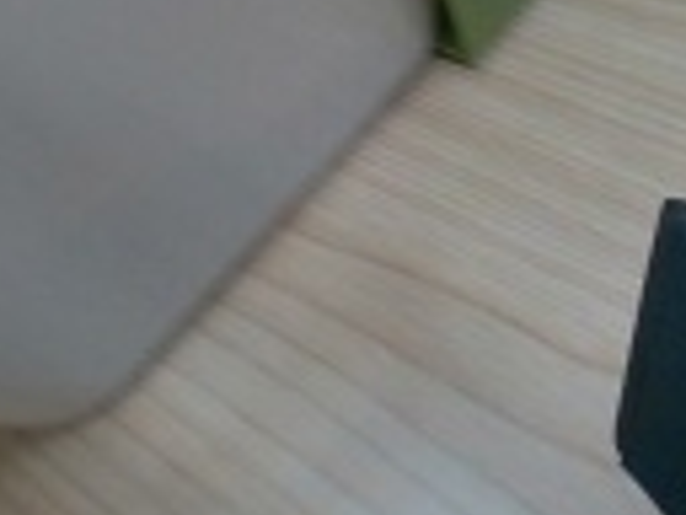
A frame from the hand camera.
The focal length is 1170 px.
1. From where this photo was taken, how far away is the spot at pixel 45,356?
Options: 165 mm | 605 mm | 316 mm
165 mm
2. Nearer to camera: the spot at pixel 88,335, or the spot at pixel 372,18?
Options: the spot at pixel 372,18 | the spot at pixel 88,335
the spot at pixel 88,335
3. Which one's nearer, the spot at pixel 270,437 or the spot at pixel 672,399?
Options: the spot at pixel 270,437 | the spot at pixel 672,399
the spot at pixel 672,399
4. What is the distance between the camera and the spot at pixel 426,67?
Options: 235 mm | 393 mm
235 mm
5. What's the length of the vector from the spot at pixel 613,313 to the spot at pixel 45,356?
Options: 92 mm | 182 mm | 361 mm
92 mm
6. Give me the range from the camera to the spot at pixel 613,313.
Options: 80 mm | 201 mm | 127 mm | 51 mm
201 mm
